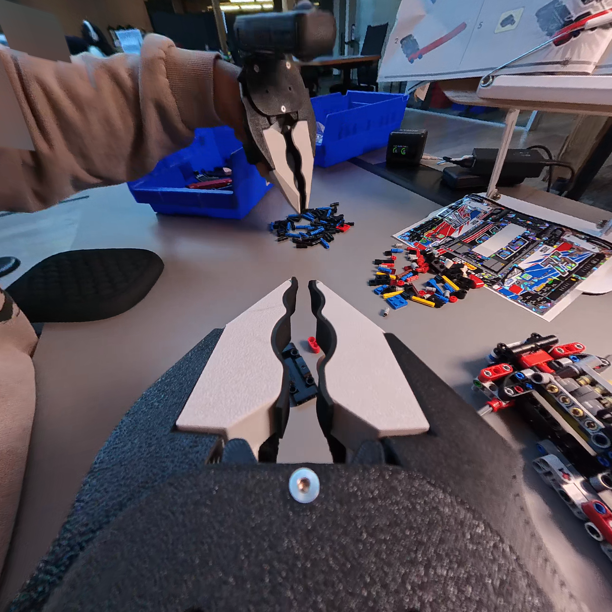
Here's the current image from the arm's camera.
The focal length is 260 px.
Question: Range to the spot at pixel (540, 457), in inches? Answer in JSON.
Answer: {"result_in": 6.7}

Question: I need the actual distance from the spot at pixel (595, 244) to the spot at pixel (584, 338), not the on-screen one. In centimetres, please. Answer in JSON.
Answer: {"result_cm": 15.0}

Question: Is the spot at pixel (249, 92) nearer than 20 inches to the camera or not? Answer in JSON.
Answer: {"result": true}

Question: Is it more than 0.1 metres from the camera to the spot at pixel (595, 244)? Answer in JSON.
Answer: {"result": true}

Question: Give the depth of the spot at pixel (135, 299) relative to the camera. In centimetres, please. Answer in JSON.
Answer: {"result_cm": 30.4}

